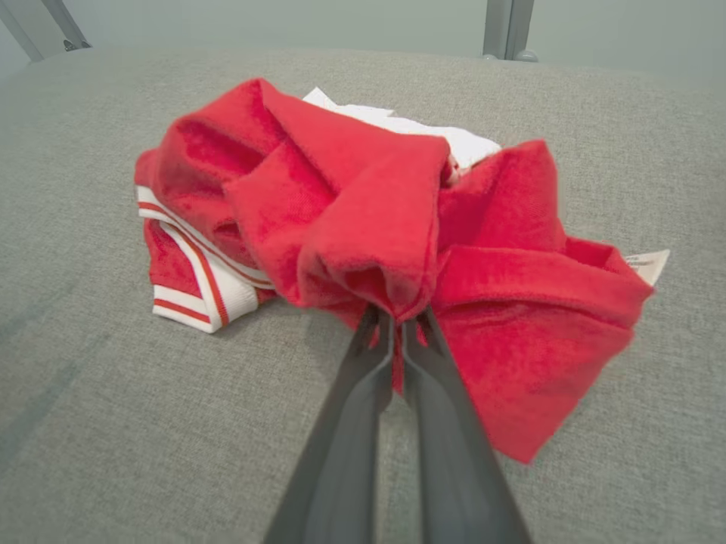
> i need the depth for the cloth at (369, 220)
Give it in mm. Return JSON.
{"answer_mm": 80}
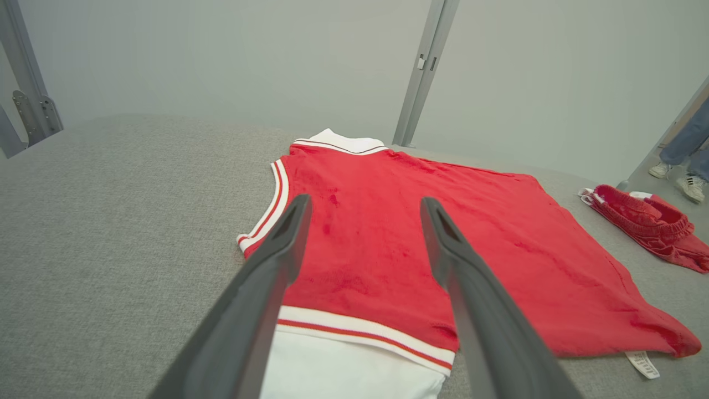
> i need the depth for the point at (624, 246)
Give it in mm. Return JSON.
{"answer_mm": 362}
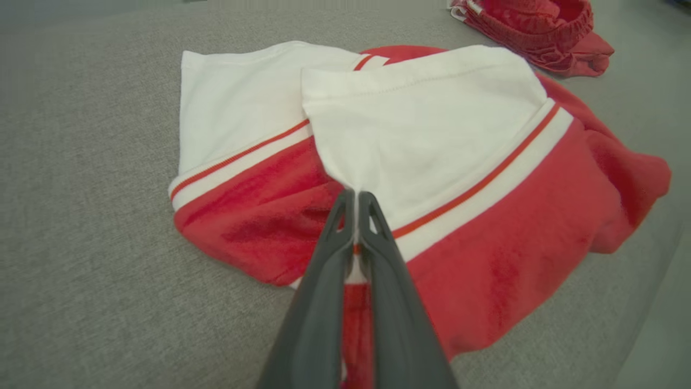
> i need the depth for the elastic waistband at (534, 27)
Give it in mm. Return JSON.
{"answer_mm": 243}
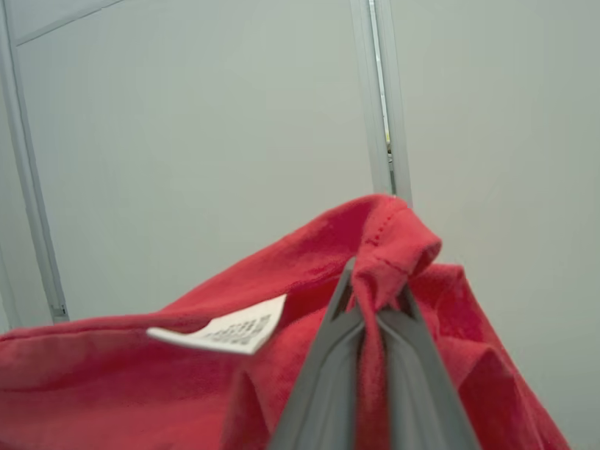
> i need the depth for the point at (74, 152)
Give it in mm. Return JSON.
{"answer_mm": 1002}
